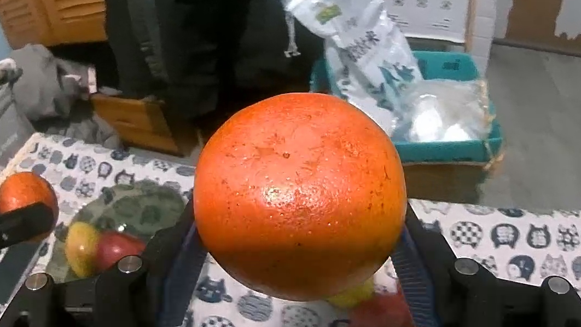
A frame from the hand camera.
When passing the yellow fruit seen at (82,238) over to the large orange seen at (298,184), does the object travel leftward in the photo?
A. no
B. yes
A
Ranking the objects by how close they appear to the image's bottom edge, closest first, does the yellow fruit seen at (82,238) rank above the large orange seen at (298,184)?
A. yes
B. no
A
If the yellow fruit seen at (82,238) shifted slightly right in the frame, would the horizontal distance between the yellow fruit seen at (82,238) and the large orange seen at (298,184) shrink?
A. no
B. yes
B
Rebuilding this photo as paper cutout layers, should the yellow fruit seen at (82,238) be placed in front of the large orange seen at (298,184)?
A. no
B. yes
A
Sweeping your gaze down the frame from its upper edge, which would you notice first, the yellow fruit seen at (82,238) or the large orange seen at (298,184)?
A. the yellow fruit
B. the large orange
B
